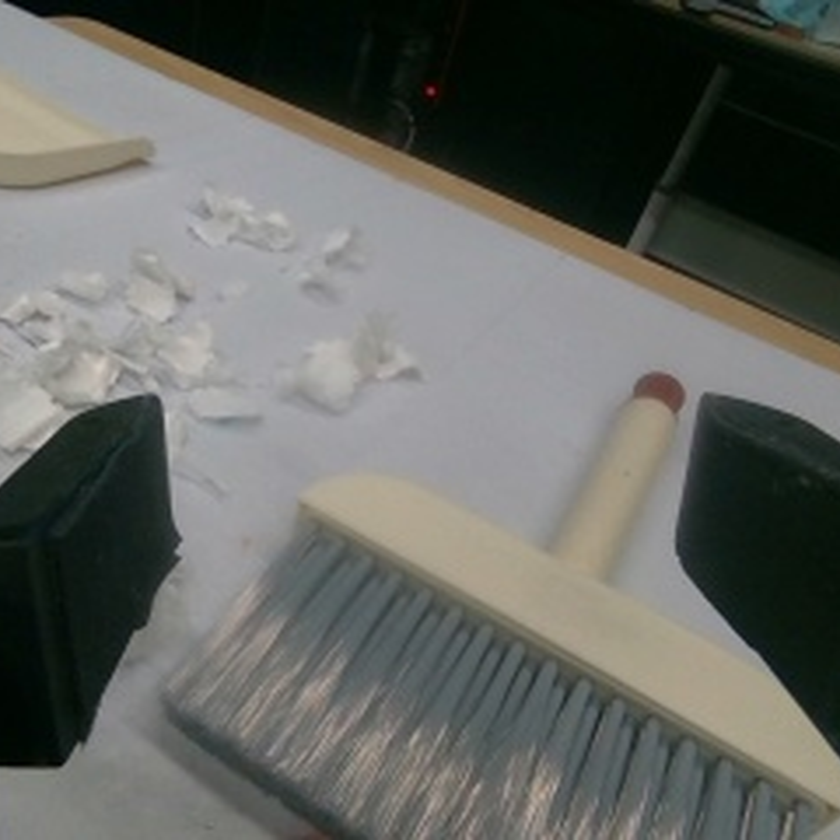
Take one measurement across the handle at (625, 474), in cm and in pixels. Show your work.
Actual size: about 2.1 cm
Endpoints: (600, 462), (650, 486)
Size in the image = sqrt((650 - 600)^2 + (486 - 462)^2) = 55 px
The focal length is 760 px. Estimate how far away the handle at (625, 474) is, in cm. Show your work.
Depth = focal length * actual size / size in the image = 760 * 2.1 / 55 = 29.0 cm
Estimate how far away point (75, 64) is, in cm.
52.7
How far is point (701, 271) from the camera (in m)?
1.676
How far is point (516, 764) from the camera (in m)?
0.187
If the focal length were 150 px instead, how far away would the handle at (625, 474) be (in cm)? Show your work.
Depth = focal length * actual size / size in the image = 150 * 2.1 / 55 = 5.7 cm
